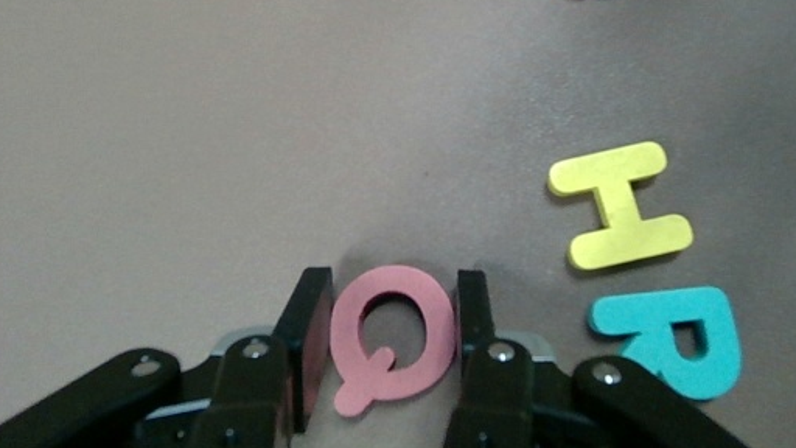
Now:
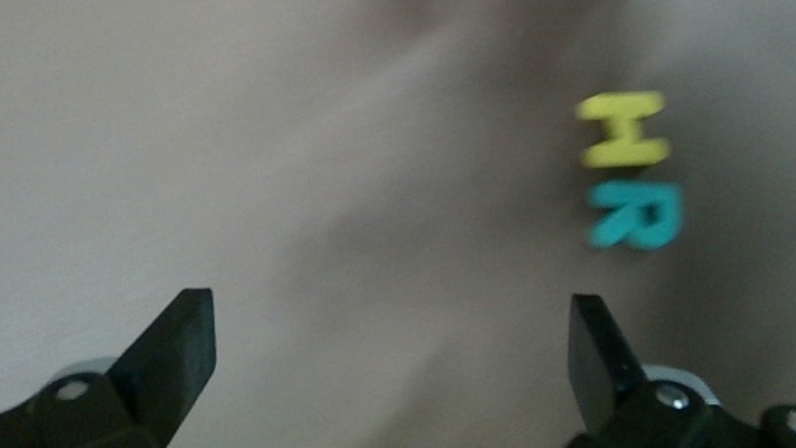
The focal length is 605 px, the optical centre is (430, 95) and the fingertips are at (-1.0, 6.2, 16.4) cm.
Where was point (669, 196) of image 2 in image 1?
[709, 307]
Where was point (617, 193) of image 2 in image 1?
[632, 306]
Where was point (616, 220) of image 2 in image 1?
[638, 349]
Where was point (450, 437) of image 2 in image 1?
out of view
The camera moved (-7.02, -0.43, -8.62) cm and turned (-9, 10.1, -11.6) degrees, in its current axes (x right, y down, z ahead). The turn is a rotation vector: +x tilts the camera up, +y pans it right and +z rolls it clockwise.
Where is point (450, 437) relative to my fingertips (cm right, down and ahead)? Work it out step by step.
Match in image 1: out of view, so can't triangulate
Depth ≈ 22.4 cm
Right of the camera = (x - centre x) · depth / focal length = (450 - 430) · 22.4 / 605 = 0.7 cm
Down from the camera = (y - centre y) · depth / focal length = (437 - 95) · 22.4 / 605 = 12.7 cm
From the fingertips = (right, down, depth) - fingertips = (0.7, 12.7, 22.4) - (-1.0, 6.2, 16.4) = (1.7, 6.5, 6.0) cm
Is that point where the fingertips would close? no
